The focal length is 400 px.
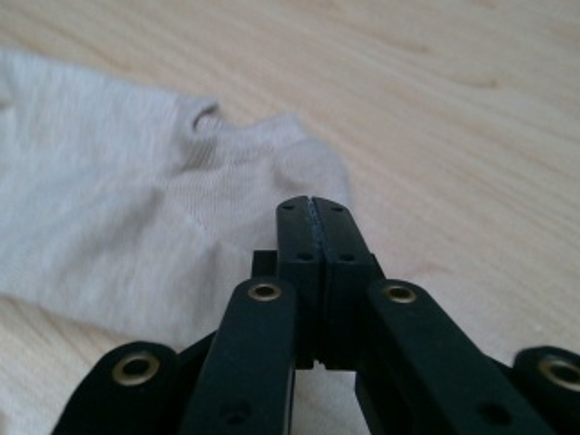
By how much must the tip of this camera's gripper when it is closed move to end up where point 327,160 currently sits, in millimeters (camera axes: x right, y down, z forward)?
(7, -26, 21)

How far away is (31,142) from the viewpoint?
0.111m

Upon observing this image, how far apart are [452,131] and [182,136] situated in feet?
0.336

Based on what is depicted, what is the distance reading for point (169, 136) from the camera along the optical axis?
0.384 feet

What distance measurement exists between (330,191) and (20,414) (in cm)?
9.6

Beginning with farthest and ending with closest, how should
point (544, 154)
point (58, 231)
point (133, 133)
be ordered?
1. point (544, 154)
2. point (133, 133)
3. point (58, 231)

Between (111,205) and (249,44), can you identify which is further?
(249,44)

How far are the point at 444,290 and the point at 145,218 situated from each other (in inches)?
3.47

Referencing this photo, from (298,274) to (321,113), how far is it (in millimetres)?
92

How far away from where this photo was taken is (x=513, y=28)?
0.645 feet

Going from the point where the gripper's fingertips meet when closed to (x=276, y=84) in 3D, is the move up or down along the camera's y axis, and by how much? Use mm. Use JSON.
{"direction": "up", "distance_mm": 60}

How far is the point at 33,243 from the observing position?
9.2cm

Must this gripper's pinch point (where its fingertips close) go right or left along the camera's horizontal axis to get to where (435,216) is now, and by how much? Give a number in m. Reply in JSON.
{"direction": "right", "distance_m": 0.043}

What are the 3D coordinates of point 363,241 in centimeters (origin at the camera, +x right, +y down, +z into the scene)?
(1.5, 0.5, 8.3)

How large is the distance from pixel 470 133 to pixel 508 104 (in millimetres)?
28

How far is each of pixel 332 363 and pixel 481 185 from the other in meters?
0.096

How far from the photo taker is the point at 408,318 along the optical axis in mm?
64

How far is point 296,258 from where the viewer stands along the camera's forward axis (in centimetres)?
7.6

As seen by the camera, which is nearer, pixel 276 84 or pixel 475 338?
pixel 475 338

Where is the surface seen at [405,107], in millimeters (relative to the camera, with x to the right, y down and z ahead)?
(46, -44, 158)

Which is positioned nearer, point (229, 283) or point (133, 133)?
point (229, 283)

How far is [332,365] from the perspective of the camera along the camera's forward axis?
7.8cm

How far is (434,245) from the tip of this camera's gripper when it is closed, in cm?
4.3

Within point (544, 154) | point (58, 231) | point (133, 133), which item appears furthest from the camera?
point (544, 154)

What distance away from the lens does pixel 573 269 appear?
12.8 cm

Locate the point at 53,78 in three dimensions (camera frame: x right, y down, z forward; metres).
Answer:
(-0.076, -0.044, 0.123)

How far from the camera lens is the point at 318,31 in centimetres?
17.8
